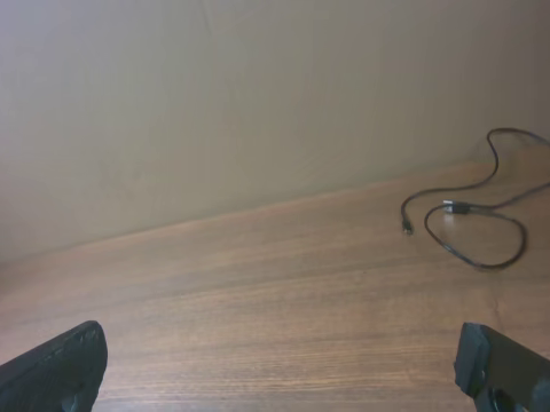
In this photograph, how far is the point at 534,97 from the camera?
0.527 meters

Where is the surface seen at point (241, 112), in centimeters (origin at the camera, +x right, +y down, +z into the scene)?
(-5.6, -15.7, 62.5)

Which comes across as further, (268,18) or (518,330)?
(268,18)

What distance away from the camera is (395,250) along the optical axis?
43.2 centimetres

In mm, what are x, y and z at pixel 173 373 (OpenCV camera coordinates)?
(-101, 169, 375)

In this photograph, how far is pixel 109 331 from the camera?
19.02 inches

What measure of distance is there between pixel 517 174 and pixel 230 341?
16.83 inches

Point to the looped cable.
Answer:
(457, 208)

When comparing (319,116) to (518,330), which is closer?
(518,330)

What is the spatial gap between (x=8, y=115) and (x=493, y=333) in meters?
0.862

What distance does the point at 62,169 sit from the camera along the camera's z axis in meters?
0.749

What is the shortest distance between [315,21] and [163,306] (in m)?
0.454

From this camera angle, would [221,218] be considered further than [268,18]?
Yes

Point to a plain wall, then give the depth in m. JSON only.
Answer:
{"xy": [268, 103], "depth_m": 0.608}

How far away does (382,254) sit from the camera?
432 millimetres

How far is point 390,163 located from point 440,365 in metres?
0.391

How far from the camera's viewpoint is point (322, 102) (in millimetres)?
590

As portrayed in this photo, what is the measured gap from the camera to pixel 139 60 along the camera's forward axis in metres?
0.616

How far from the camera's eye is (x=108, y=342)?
1.511 feet
